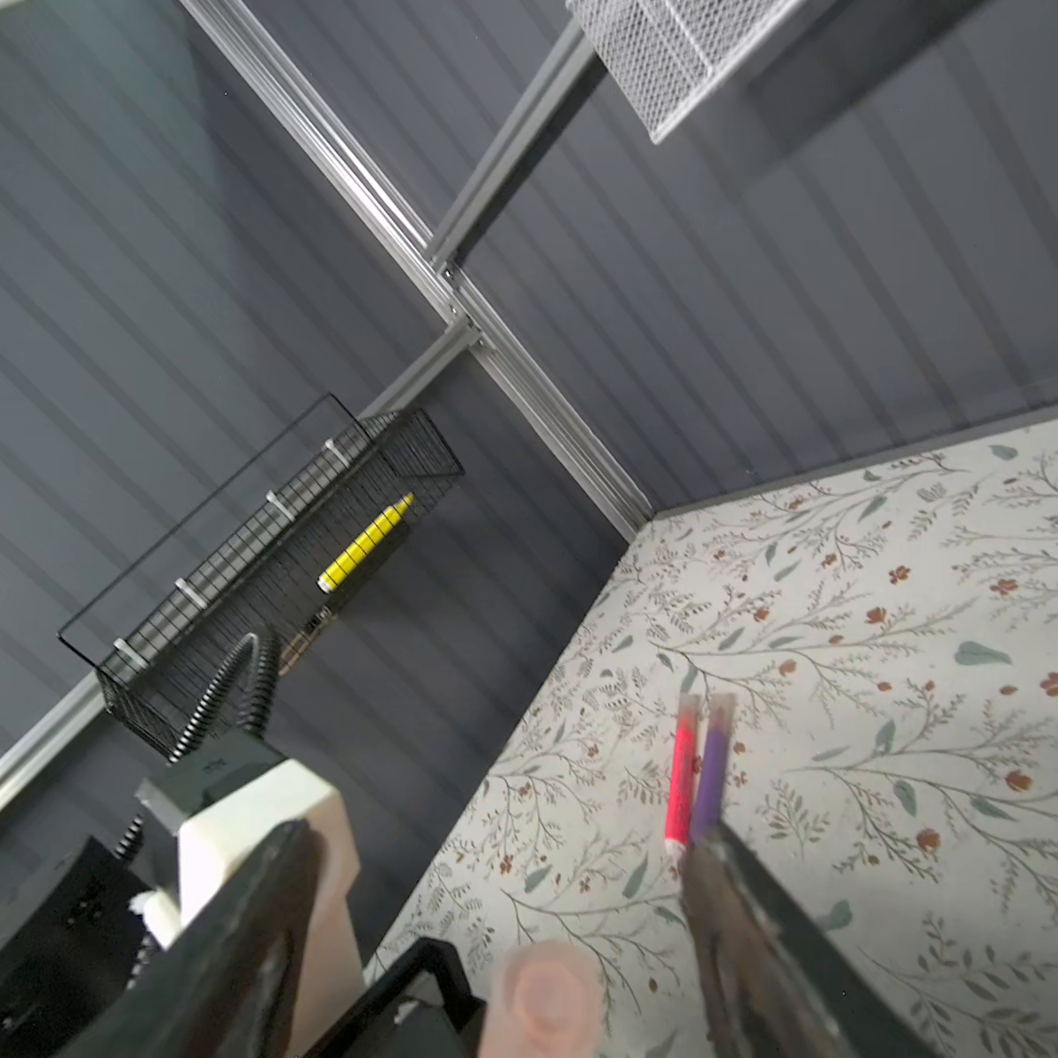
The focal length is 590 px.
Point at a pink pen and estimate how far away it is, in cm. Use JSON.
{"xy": [688, 733], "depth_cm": 49.0}
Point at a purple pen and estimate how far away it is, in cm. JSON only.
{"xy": [711, 784], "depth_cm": 43.8}
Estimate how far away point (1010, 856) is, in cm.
28.9
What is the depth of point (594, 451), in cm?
88.5
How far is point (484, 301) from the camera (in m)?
0.827
